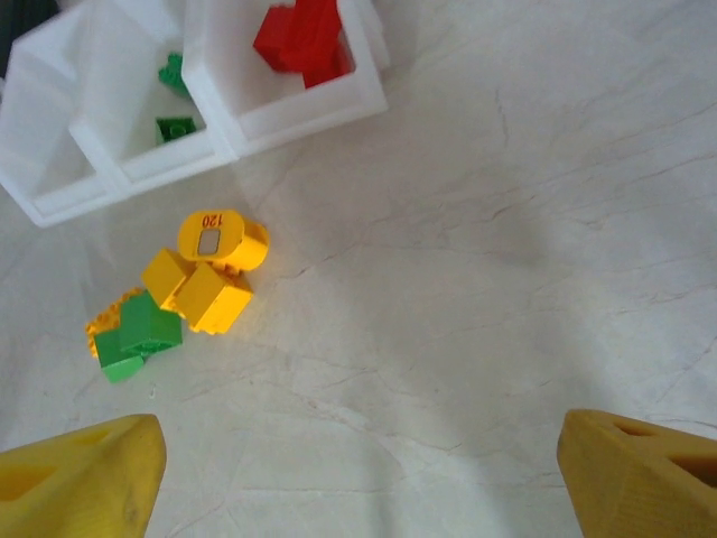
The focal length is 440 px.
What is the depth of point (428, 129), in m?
0.301
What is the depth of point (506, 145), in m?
0.275
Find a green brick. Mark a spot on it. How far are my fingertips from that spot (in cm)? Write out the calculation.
Where the fingertips would meet: pixel (360, 436), depth ≈ 9.3 cm
Green brick: pixel (150, 330), depth ≈ 32.2 cm
Ahead = object depth − fingertip depth = 32.2 − 9.3 = 22.9 cm
Right of the fingertips ≈ -15.0 cm
Down from the fingertips ≈ 0.9 cm
Total distance = √(ahead² + right² + down²) = √(22.9² + (-15.0)² + 0.9²) = 27.4 cm
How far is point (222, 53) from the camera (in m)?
0.310
